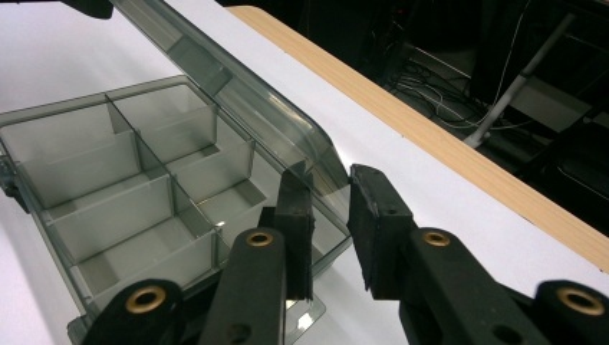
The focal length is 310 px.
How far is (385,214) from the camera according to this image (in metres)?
0.074

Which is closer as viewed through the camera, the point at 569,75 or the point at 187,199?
the point at 187,199

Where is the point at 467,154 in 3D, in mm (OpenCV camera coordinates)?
(201, -22, 382)

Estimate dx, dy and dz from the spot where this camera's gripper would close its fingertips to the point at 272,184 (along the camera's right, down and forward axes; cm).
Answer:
(-3.4, 0.3, 13.2)

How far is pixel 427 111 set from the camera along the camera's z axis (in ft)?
5.576

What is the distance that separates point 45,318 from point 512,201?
0.402 m

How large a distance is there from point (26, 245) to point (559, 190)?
109.9 centimetres

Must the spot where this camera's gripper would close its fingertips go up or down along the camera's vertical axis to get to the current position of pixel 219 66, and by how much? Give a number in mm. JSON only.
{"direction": "up", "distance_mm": 44}

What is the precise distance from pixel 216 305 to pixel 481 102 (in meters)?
2.083

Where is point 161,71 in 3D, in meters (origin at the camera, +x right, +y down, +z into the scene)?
(-0.152, -0.108, 0.332)

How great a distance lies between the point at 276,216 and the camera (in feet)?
0.251

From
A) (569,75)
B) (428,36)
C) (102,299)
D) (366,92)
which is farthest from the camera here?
(428,36)

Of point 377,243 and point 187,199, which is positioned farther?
point 187,199

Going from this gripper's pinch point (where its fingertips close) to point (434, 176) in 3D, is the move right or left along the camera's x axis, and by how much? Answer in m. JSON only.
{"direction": "right", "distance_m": 0.119}

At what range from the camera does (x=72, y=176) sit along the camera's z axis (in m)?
0.196

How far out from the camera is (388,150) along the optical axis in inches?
12.57

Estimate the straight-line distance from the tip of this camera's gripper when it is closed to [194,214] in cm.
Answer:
10.4

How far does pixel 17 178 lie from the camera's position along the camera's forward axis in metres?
0.170

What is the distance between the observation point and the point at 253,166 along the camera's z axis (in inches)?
9.58

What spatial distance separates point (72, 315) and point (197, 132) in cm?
14.2

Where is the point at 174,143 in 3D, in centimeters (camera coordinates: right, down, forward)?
(-9.9, -2.2, 24.0)

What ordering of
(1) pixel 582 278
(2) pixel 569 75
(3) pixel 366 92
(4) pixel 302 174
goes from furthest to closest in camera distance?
1. (2) pixel 569 75
2. (3) pixel 366 92
3. (1) pixel 582 278
4. (4) pixel 302 174

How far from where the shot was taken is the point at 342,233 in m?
0.188

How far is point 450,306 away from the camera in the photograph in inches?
2.00

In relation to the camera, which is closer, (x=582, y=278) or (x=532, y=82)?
(x=582, y=278)

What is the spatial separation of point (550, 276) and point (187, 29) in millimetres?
302

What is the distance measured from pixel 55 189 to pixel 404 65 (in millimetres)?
2106
